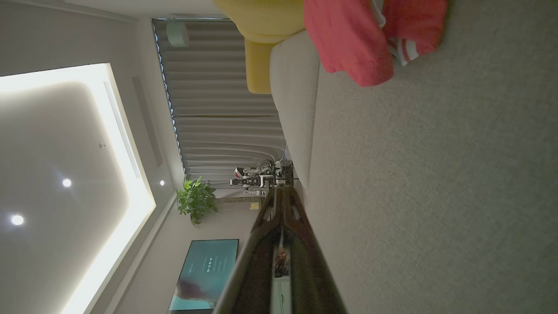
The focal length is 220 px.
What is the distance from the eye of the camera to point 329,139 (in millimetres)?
341

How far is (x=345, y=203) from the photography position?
292 millimetres

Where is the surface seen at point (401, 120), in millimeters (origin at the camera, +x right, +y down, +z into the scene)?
(101, -29, 177)

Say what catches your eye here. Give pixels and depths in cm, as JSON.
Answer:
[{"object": "plant", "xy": [196, 198], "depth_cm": 381.1}]

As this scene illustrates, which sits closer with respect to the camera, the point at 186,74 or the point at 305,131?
the point at 305,131

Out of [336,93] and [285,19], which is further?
[285,19]

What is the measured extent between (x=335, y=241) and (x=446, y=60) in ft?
0.934

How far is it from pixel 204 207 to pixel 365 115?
159.17 inches

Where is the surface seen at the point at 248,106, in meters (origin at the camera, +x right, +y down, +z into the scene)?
(-0.501, -0.821, 3.580)

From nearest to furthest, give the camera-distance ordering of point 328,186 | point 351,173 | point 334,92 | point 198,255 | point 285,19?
point 351,173, point 334,92, point 328,186, point 285,19, point 198,255

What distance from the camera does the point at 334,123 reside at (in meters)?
0.317

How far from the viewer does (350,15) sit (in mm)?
147

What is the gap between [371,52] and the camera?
148 mm

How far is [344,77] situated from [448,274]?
0.227 m

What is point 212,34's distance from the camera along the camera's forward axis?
122.13 inches

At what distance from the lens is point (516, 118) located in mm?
101

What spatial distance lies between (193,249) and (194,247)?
0.038 m

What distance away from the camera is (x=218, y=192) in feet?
13.320
